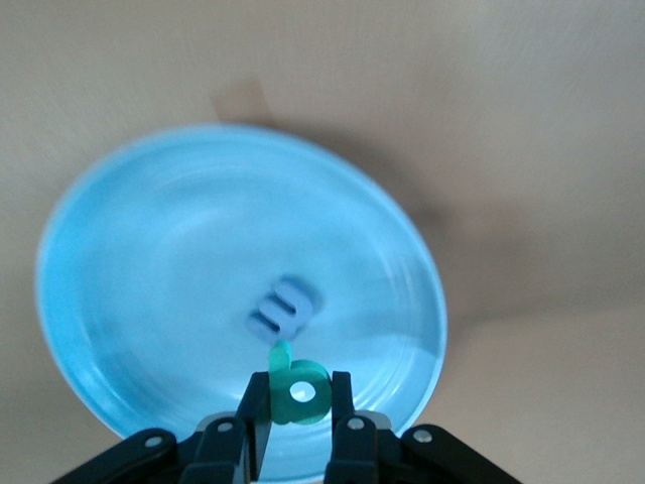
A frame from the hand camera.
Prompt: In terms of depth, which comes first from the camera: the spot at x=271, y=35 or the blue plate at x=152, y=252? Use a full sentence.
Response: Measured from the camera, the closer of the spot at x=271, y=35 and the blue plate at x=152, y=252 is the spot at x=271, y=35.

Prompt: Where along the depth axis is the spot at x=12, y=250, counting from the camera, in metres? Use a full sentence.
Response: Relative to the camera, the spot at x=12, y=250 sits at a depth of 0.209 m.

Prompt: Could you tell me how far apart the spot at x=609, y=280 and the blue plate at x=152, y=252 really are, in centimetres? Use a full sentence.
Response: A straight line from the spot at x=609, y=280 to the blue plate at x=152, y=252 would be 22.7 cm long.

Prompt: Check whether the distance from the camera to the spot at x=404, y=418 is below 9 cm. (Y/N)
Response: N.

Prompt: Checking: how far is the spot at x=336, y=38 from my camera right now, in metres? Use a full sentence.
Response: The spot at x=336, y=38 lies at roughly 0.162 m from the camera.

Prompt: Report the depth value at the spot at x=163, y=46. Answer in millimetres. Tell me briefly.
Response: The spot at x=163, y=46 sits 168 mm from the camera.

